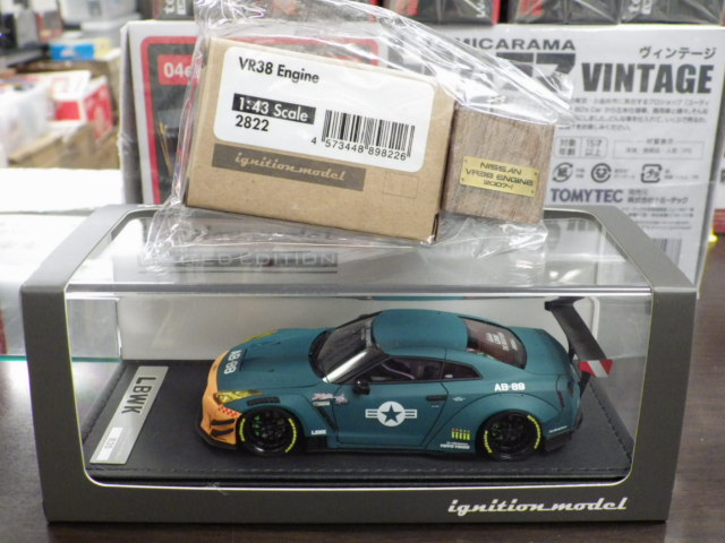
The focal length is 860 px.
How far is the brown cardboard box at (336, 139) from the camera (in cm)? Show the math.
Edges: (194, 124), (447, 161)
True span: about 7.3 cm
Span in pixels = sqrt((447 - 194)^2 + (161 - 124)^2) = 256 px
Distance from the camera = focal length * true span / span in pixels = 860 * 7.3 / 256 = 24.5 cm
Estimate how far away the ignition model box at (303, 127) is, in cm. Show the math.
Edges: (194, 124), (447, 161)
True span: about 7.3 cm
Span in pixels = sqrt((447 - 194)^2 + (161 - 124)^2) = 256 px
Distance from the camera = focal length * true span / span in pixels = 860 * 7.3 / 256 = 24.5 cm
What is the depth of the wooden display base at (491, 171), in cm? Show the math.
Edges: (505, 117), (491, 219)
True span: about 3.0 cm
Span in pixels = sqrt((505 - 491)^2 + (219 - 117)^2) = 103 px
Distance from the camera = focal length * true span / span in pixels = 860 * 3.0 / 103 = 25.0 cm
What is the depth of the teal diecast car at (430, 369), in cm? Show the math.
Edges: (201, 400), (608, 374)
True span: about 11.6 cm
Span in pixels = sqrt((608 - 201)^2 + (400 - 374)^2) = 408 px
Distance from the camera = focal length * true span / span in pixels = 860 * 11.6 / 408 = 24.5 cm
